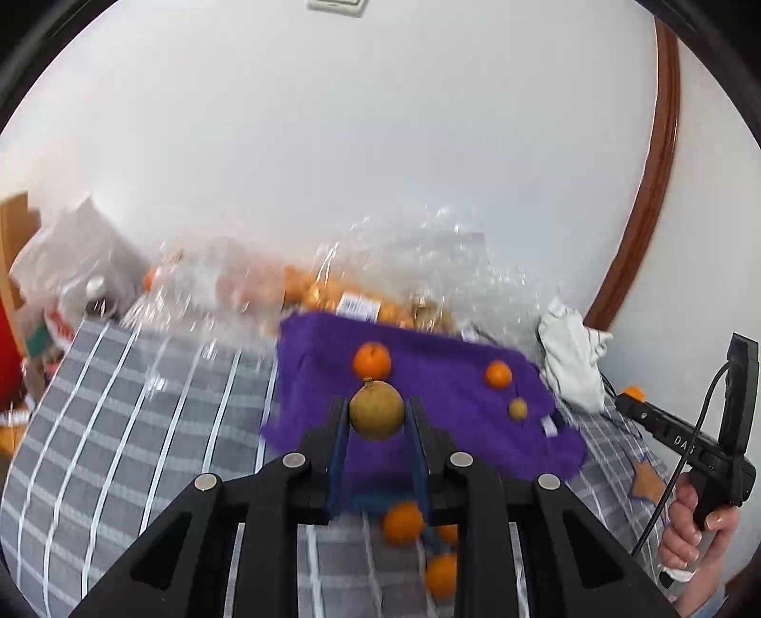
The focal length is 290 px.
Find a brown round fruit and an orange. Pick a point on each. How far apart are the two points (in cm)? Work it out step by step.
Brown round fruit: pixel (376, 408), depth: about 11.1 cm
Orange: pixel (371, 359), depth: about 31.1 cm
Gap across the image: about 0.5 cm
Depth gap = 31.1 - 11.1 = 20.0 cm
Distance = sqrt(gap across the image^2 + depth gap^2) = sqrt(0.5^2 + 20.0^2) = 20.0 cm
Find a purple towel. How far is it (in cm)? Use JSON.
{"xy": [442, 370], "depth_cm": 38.4}
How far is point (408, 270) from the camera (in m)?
0.47
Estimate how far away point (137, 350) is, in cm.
23.1
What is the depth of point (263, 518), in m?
0.05
